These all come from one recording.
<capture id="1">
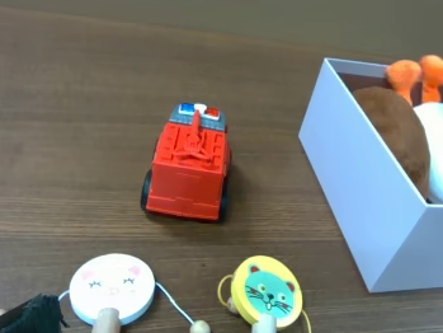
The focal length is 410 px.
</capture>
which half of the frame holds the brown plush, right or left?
Right.

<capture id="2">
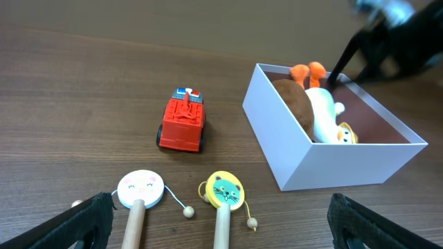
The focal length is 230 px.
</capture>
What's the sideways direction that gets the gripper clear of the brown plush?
Left.

